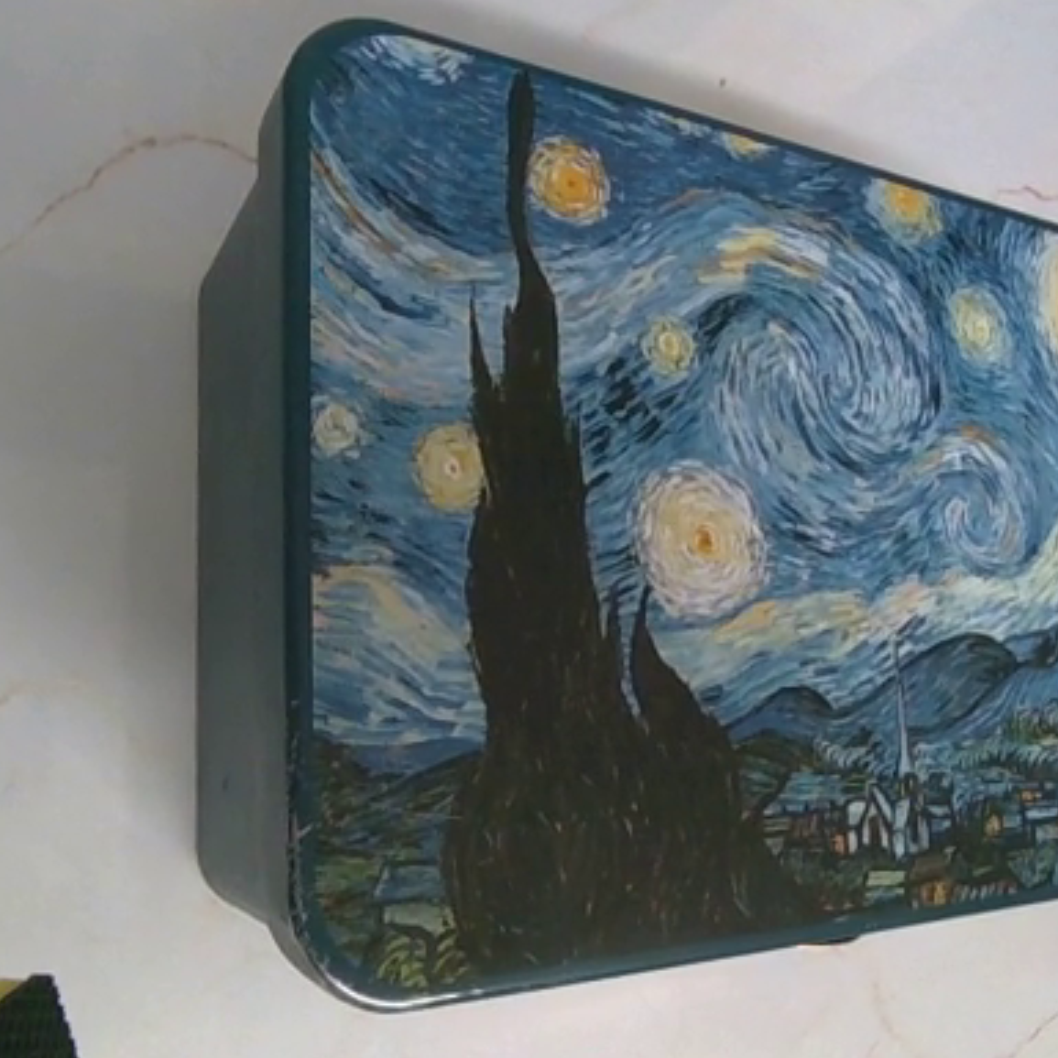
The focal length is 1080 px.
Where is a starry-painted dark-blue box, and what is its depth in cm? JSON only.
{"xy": [677, 594], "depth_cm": 15.8}
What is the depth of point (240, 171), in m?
0.208
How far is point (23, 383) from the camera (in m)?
0.185
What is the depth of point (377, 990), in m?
0.131
